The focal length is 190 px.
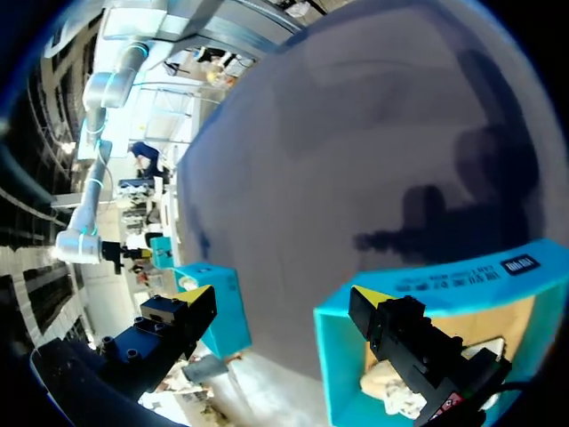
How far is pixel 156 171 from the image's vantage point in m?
2.996

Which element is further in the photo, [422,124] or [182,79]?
[182,79]

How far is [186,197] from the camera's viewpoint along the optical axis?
3.007ft

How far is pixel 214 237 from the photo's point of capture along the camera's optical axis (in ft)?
2.212

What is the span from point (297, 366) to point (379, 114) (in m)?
0.637

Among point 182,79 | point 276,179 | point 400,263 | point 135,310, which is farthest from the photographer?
point 135,310

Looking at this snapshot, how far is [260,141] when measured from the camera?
461 millimetres

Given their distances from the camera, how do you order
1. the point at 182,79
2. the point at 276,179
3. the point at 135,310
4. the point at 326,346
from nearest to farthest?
the point at 326,346 → the point at 276,179 → the point at 182,79 → the point at 135,310

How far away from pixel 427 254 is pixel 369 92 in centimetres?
28.6

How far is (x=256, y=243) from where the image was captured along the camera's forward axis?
1.618 ft

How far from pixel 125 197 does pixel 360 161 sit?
15.179 feet

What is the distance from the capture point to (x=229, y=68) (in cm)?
170.1

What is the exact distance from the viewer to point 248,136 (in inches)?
19.58

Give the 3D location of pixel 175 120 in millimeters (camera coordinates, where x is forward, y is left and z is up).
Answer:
(3236, 2361, 2137)

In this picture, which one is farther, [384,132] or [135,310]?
[135,310]

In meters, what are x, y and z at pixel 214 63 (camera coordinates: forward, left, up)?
(1.730, 0.901, 2.032)

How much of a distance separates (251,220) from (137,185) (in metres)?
4.113

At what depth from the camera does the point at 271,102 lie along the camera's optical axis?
42.5 centimetres

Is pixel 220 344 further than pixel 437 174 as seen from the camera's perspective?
Yes

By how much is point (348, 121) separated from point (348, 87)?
7.6cm

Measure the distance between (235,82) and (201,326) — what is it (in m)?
2.742

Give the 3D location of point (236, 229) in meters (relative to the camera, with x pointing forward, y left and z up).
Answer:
(0.557, 0.140, -0.037)

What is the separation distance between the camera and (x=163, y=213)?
1661 mm
